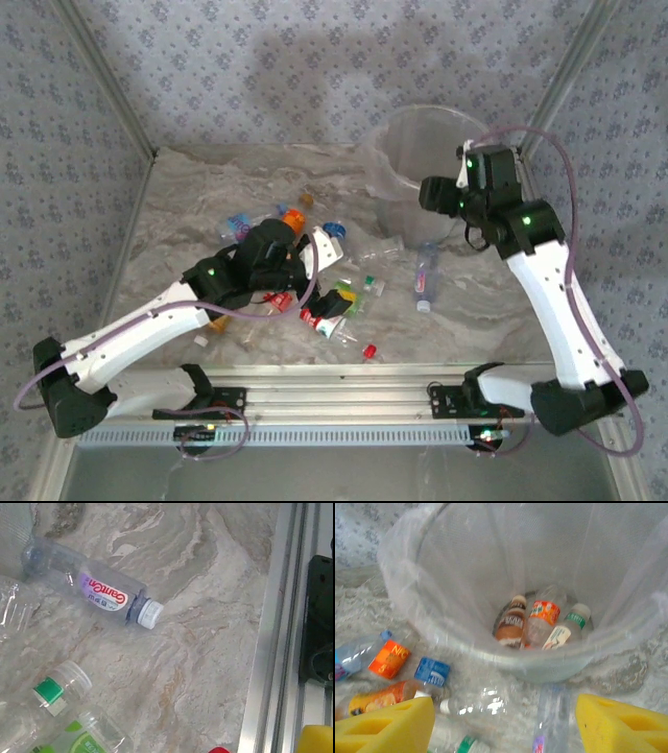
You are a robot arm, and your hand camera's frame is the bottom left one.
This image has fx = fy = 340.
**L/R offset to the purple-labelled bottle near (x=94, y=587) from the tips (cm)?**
3.8 cm to the left

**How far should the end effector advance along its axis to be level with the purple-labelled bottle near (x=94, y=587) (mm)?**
Approx. 291 mm

